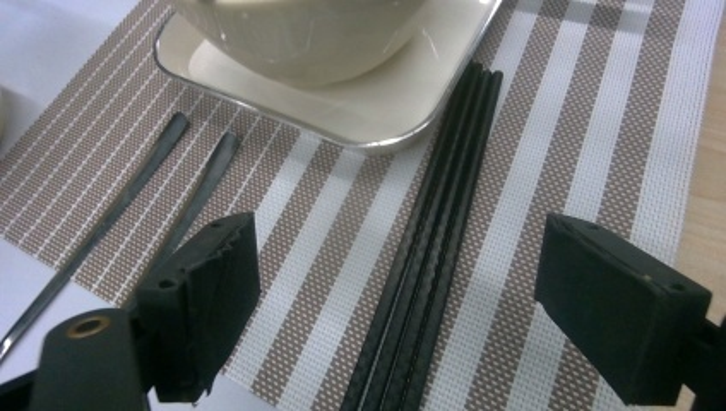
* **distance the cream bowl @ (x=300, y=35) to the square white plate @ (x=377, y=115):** 5.4 cm
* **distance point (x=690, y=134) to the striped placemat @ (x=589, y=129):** 3.5 cm
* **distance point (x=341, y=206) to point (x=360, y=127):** 3.7 cm
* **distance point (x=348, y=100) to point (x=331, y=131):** 1.8 cm
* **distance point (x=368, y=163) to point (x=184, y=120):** 9.6 cm
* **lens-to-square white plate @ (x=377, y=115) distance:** 16.4 cm
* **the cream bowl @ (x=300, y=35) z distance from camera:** 12.0 cm
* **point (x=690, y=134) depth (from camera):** 14.2 cm
